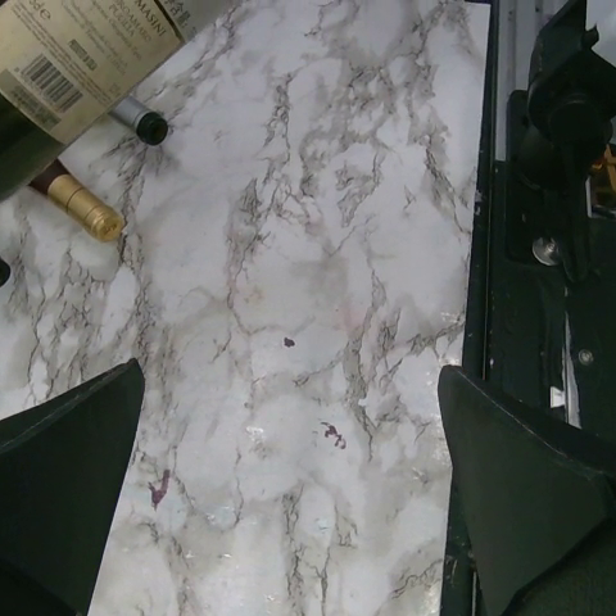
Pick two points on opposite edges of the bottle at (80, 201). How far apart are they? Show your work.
Actual size: about 2.7 cm
Edges: (69, 215), (90, 191)
Apparent size = sqrt((90 - 69)^2 + (215 - 191)^2) = 32 px
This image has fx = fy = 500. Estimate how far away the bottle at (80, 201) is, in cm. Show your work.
Depth = focal length * actual size / apparent size = 500 * 2.7 / 32 = 42.2 cm
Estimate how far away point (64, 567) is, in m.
0.103
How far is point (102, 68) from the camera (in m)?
0.228
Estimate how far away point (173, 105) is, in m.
0.520
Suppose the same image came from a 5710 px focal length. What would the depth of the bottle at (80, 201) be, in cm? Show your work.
Depth = focal length * actual size / apparent size = 5710 * 2.7 / 32 = 481.8 cm
